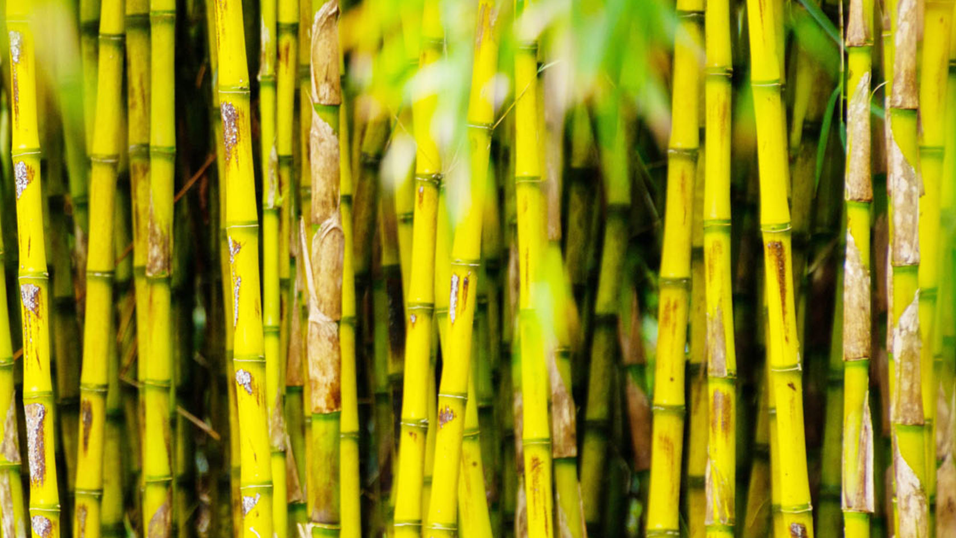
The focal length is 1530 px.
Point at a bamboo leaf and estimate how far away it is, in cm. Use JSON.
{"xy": [826, 132], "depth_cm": 238.1}
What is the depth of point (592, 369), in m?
2.542
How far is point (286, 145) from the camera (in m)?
2.396
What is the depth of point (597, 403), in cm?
254.5
